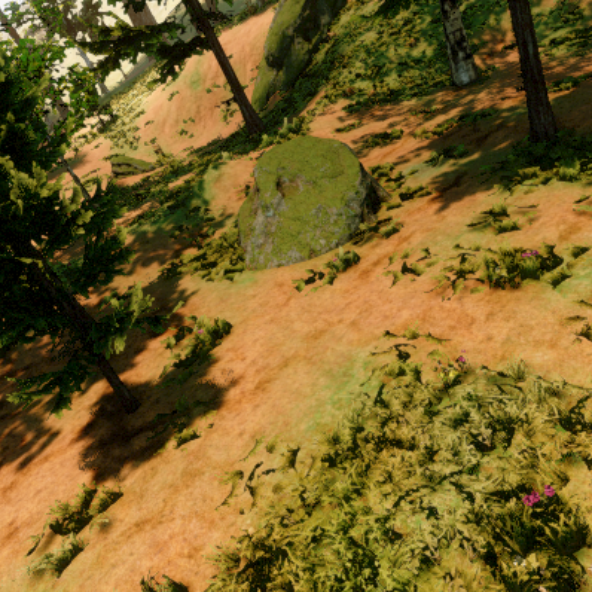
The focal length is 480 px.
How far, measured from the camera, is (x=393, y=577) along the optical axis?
9.41 feet

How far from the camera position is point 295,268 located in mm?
7373

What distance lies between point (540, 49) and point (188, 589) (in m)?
14.6

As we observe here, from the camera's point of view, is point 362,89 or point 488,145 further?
point 362,89

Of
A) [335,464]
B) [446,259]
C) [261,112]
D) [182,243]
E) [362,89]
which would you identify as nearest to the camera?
[335,464]

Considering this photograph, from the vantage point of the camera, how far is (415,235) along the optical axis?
6709 millimetres

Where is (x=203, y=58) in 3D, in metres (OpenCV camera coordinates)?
(-4.84, -12.46, 24.51)

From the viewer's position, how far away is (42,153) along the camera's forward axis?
6507mm

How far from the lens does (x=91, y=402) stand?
6.35m

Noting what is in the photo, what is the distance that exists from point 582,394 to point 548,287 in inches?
56.6

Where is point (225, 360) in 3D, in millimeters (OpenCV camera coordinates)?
(-858, 778, 5892)

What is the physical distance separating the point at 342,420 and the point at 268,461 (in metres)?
0.74

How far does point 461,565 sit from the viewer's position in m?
2.83

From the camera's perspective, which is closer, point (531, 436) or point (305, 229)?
point (531, 436)

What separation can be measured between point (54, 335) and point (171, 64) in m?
15.9

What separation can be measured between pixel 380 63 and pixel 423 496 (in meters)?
15.0

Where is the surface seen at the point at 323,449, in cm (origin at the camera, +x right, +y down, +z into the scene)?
(24, 128, 405)

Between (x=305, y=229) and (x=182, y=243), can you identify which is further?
(x=182, y=243)

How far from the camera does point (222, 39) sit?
24.3 meters

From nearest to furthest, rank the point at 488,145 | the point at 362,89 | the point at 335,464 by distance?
the point at 335,464 < the point at 488,145 < the point at 362,89

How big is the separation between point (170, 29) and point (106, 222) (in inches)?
477

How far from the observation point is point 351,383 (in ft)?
15.1

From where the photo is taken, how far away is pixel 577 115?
25.6 ft
